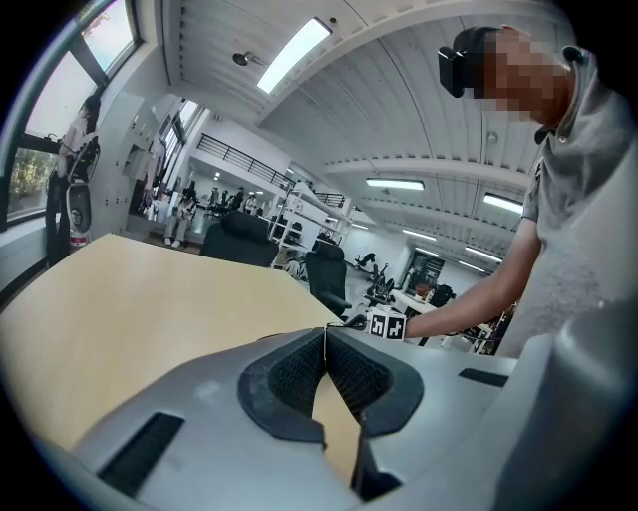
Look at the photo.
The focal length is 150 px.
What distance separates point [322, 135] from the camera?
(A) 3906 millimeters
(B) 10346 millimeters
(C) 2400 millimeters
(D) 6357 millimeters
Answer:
(C)
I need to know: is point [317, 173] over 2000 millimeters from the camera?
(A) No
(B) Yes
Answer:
(B)
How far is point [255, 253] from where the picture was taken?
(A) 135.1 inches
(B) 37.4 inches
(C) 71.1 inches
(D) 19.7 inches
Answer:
(B)
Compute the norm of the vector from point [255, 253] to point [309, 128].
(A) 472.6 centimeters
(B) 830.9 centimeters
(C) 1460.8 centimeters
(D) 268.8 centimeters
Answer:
(D)
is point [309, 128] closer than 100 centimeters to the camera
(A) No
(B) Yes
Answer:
(A)
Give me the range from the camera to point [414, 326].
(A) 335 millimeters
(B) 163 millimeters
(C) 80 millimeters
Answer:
(A)
